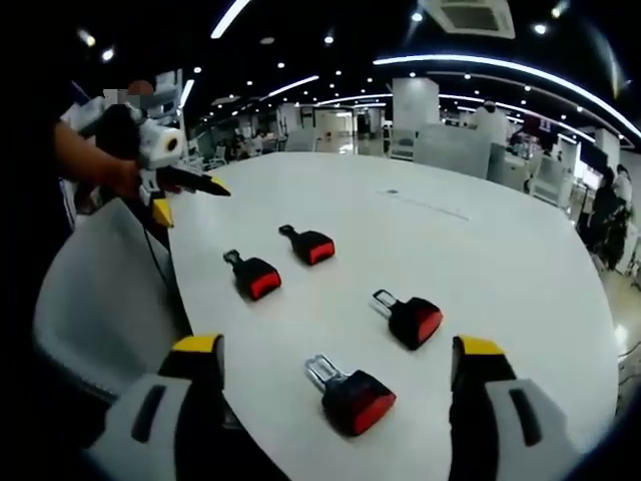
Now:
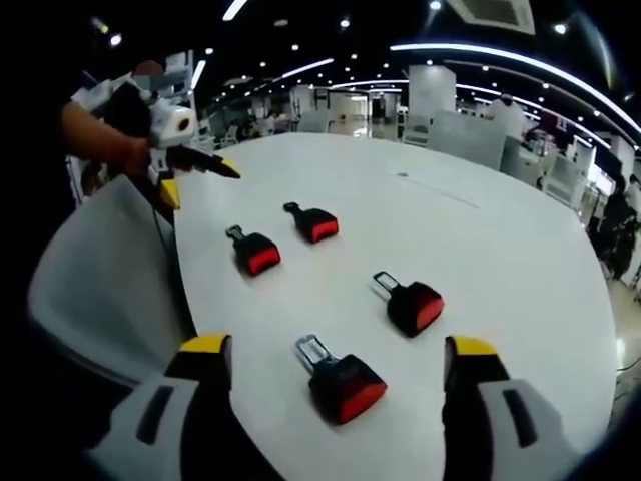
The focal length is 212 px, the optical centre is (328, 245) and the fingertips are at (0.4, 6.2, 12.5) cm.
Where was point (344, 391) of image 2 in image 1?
[355, 406]
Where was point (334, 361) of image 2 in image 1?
[343, 378]
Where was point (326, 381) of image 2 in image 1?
[337, 397]
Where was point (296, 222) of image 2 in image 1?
[293, 245]
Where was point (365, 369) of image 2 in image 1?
[374, 382]
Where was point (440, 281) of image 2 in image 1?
[436, 294]
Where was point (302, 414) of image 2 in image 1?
[317, 429]
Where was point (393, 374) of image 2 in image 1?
[399, 386]
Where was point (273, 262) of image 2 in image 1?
[274, 286]
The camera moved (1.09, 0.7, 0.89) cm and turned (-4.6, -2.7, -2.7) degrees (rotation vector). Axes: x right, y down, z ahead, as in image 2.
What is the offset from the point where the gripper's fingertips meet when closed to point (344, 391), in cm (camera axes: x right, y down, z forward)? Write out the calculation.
Match in image 1: (355, 406)
Lens distortion: too large to triangulate
Depth by eye ≈ 12.9 cm
Right of the camera ≈ 1.2 cm
Down from the camera ≈ 10.8 cm
Offset = (right, down, depth) - fingertips = (1.2, 10.8, 12.9) - (0.4, 6.2, 12.5) = (0.8, 4.6, 0.4) cm
Would closing now pinch that exact spot? no
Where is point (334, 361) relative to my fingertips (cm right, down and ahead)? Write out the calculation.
Match in image 1: (343, 378)
Lens distortion: noticeable, but triangulation still works here
With the camera's turn undone = (343, 378) rotated by (4.6, 2.7, 2.7) degrees = (347, 357)
Parallax in x = 347 - 334 = 13 px
Pixels from centre = 347 - 328 = 19 px
Depth = (focal length · move right - pixels from centre · move ahead) / parallax = (212 · 1.09 - 19 · 0.89) / 13 = (231.08 - 16.91) / 13 = 214.17 / 13 = 16.5 cm
Right of the camera ≈ 0.5 cm
Down from the camera ≈ 10.1 cm
Offset = (right, down, depth) - fingertips = (0.5, 10.1, 16.5) - (0.4, 6.2, 12.5) = (0.1, 3.9, 4.0) cm
Would closing now pinch that exact spot? no
